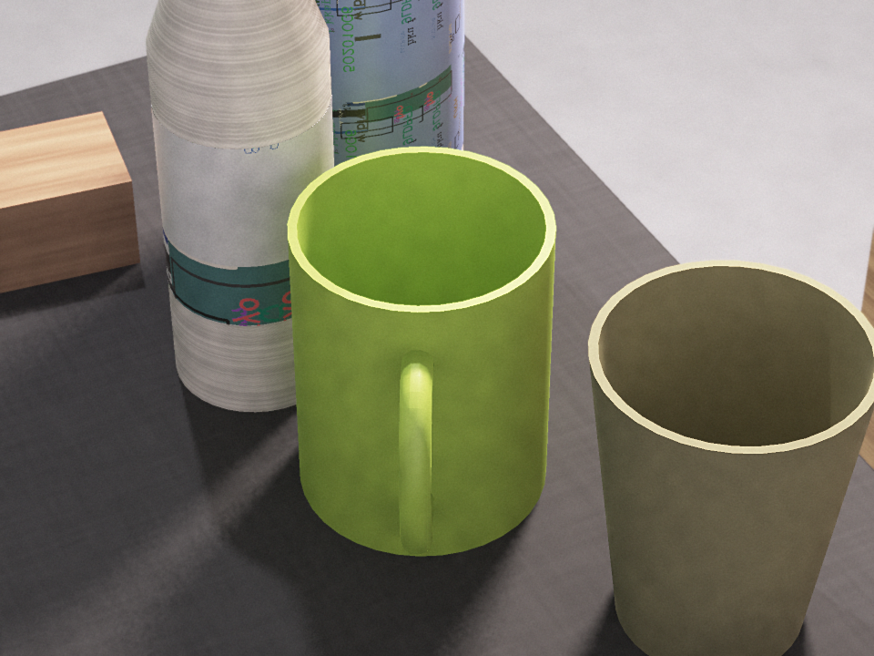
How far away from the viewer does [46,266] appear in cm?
89.9

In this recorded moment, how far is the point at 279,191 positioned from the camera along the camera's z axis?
2.590 ft

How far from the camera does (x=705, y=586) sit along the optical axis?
72.2 cm

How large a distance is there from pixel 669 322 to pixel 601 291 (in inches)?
6.10

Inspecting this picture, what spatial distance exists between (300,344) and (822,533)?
0.578ft

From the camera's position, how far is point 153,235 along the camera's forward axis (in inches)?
36.47

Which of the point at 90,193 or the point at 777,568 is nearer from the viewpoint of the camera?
the point at 777,568

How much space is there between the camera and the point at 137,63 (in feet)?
3.335

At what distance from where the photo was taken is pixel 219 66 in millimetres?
757

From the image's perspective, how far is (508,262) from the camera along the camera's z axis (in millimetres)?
803

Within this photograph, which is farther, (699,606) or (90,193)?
(90,193)

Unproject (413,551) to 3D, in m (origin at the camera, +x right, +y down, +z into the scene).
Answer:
(-0.007, 0.070, 0.750)

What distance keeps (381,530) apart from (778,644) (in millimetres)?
135

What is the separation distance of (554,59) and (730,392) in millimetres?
1468

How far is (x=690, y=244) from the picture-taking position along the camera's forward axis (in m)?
1.998

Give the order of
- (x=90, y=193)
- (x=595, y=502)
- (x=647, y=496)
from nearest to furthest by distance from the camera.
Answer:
(x=647, y=496) → (x=595, y=502) → (x=90, y=193)

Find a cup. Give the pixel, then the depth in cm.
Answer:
(716, 507), 69.4 cm

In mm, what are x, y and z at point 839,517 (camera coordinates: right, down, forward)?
(136, 64, 809)
